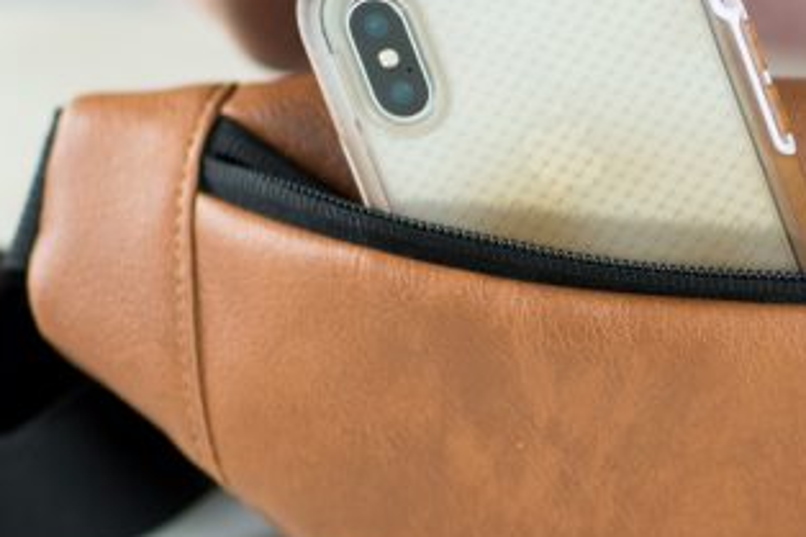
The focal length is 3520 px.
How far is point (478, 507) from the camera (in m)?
0.65
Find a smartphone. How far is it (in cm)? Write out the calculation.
Position in the image: (571, 88)
Edge pixels: (299, 21), (791, 150)
Size in pixels = √((791 − 299)² + (150 − 21)²) = 509 px
True size ≈ 9.3 cm
Distance from the camera = focal length × true size ÷ size in pixels = 3520 × 9.3 ÷ 509 = 64.3 cm
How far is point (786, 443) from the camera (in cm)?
63.8
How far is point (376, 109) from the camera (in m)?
0.64
